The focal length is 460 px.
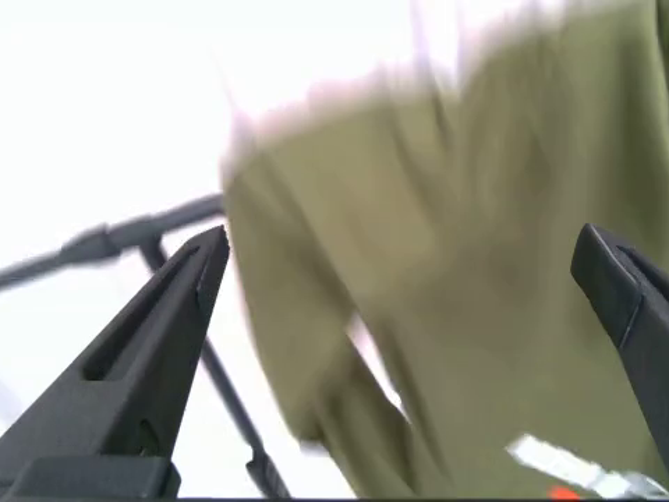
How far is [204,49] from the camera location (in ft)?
3.190

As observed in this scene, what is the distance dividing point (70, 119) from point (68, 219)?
224 mm

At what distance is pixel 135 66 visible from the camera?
957 millimetres

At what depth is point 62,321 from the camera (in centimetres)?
114.3

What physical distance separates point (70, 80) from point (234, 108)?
322 mm

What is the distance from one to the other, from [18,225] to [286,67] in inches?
26.78

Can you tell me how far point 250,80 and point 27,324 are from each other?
78.6 cm

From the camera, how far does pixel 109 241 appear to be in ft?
1.505

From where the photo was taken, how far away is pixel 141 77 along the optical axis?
3.177 feet

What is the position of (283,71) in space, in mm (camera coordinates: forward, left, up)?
(1030, 113, 403)

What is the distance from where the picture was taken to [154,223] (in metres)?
0.465

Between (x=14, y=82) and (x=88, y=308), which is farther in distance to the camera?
(x=88, y=308)

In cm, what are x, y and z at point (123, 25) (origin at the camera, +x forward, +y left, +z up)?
(91.8, 41.5, 44.4)

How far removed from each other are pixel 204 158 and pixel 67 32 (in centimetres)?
34.2

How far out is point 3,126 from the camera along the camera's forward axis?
944mm

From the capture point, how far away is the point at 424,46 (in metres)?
1.081

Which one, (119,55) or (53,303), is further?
(53,303)

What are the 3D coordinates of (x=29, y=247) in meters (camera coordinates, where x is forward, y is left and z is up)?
(1.026, 0.662, 0.007)

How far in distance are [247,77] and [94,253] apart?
0.687 metres

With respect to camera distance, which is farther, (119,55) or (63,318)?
(63,318)

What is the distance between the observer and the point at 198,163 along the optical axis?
1079 millimetres
